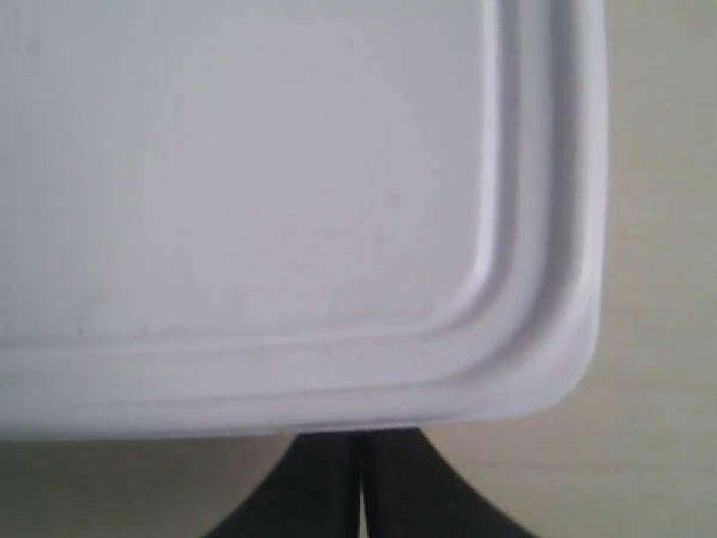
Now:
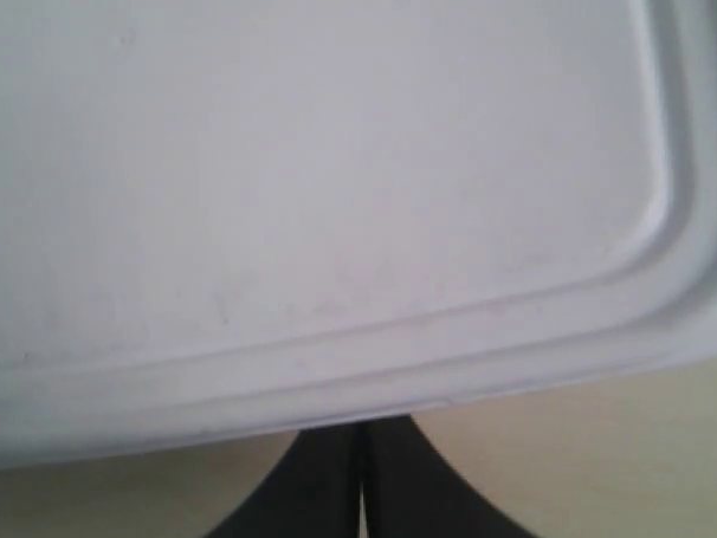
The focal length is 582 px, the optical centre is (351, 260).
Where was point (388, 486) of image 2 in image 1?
on the gripper
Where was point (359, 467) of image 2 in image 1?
on the gripper
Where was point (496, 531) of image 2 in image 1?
on the gripper
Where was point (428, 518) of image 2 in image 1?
on the gripper
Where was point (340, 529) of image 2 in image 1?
on the gripper
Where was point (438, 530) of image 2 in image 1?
on the gripper
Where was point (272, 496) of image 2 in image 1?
on the gripper
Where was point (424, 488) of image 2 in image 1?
on the gripper
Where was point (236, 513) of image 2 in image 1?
on the gripper
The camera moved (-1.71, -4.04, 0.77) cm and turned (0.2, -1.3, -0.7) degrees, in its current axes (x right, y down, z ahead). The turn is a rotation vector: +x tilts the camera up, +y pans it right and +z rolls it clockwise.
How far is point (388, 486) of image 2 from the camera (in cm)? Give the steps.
Match in image 1: it moves with the camera, so can't triangulate
Depth ≈ 7.8 cm
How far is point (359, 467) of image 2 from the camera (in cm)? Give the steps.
Match in image 1: it moves with the camera, so can't triangulate
Depth ≈ 9.8 cm
